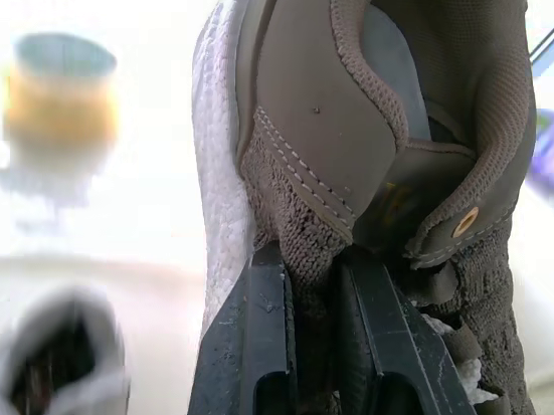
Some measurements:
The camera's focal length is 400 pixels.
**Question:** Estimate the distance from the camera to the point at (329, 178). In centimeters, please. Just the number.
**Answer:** 7.6

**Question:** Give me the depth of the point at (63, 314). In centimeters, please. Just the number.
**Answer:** 21.9

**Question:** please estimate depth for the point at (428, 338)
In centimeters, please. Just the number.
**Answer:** 6.4

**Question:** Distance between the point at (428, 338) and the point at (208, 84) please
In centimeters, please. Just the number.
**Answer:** 8.6

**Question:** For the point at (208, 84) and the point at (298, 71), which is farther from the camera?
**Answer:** point at (208, 84)

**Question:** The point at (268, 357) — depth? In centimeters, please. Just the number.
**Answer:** 6.0

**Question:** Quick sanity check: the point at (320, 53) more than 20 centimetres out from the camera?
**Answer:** No.

